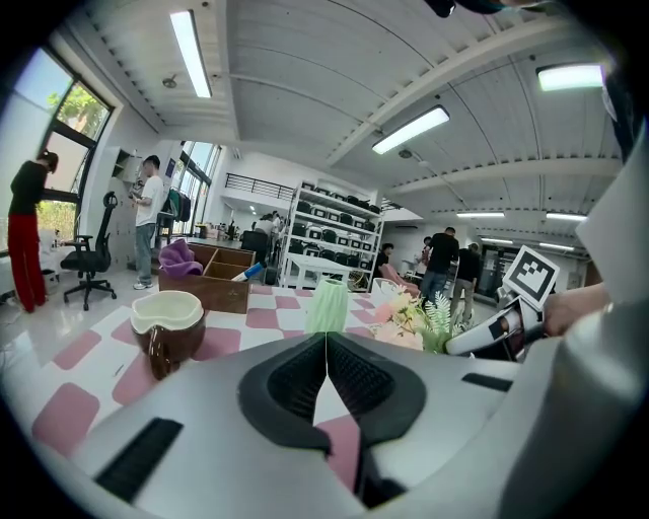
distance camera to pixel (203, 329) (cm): 16.1
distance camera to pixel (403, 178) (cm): 315.7
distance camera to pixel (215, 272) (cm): 30.7
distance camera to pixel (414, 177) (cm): 294.6
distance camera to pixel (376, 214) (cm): 326.4
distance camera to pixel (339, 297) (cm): 19.3
